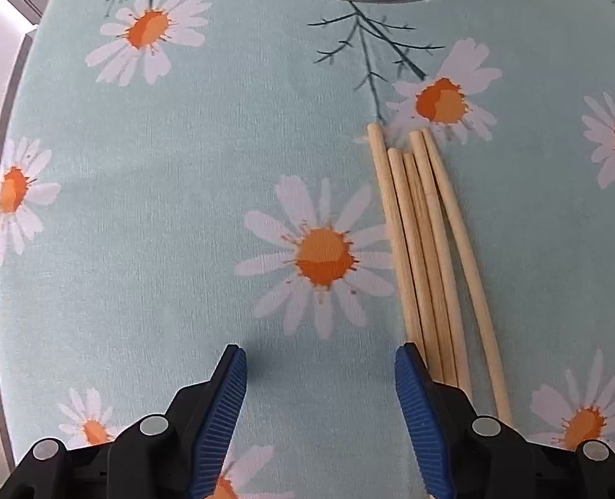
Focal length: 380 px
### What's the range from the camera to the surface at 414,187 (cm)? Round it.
Seen from the camera, the surface at 414,187 lies at a depth of 13cm.

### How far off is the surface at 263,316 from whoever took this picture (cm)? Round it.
Looking through the camera, the surface at 263,316 is about 13cm away.

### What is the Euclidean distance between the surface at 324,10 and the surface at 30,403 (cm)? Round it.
The distance from the surface at 324,10 to the surface at 30,403 is 22cm.

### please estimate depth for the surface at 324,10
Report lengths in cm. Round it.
The range from the camera to the surface at 324,10 is 14cm.

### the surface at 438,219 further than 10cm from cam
yes

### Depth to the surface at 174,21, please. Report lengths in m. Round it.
The distance from the camera to the surface at 174,21 is 0.15m.

